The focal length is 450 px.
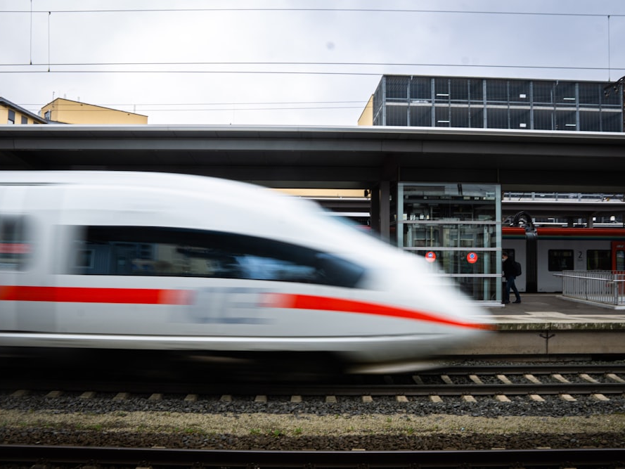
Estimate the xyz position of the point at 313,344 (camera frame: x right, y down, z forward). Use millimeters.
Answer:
(13, 1060, 4364)

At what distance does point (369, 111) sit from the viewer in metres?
39.6

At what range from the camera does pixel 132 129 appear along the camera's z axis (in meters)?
10.4

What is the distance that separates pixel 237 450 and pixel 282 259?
1899mm

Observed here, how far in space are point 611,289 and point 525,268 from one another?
4.97 meters

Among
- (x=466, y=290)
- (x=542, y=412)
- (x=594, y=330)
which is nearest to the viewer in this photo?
(x=542, y=412)

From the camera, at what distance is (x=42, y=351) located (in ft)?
15.2

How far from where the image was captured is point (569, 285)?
547 inches

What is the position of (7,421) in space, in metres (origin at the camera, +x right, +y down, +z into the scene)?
(-3.55, 2.18, 5.25)

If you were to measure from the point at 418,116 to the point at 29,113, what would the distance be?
32304mm

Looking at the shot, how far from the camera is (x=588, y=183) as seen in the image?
14.4 m

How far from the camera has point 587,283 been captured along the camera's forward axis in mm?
12963

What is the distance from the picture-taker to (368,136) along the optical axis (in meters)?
11.0

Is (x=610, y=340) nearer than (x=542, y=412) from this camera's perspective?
No

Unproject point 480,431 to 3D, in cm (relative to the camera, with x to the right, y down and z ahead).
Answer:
(189, 222, 514)

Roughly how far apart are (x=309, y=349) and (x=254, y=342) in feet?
1.76

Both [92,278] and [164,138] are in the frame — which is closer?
[92,278]

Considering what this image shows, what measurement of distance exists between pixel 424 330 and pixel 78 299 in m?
3.48

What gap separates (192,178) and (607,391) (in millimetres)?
6490

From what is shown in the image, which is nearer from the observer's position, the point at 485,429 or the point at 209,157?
the point at 485,429

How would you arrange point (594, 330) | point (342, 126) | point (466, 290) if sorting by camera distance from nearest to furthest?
point (594, 330) < point (342, 126) < point (466, 290)

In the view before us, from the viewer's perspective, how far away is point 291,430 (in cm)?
504

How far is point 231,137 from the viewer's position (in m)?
10.9
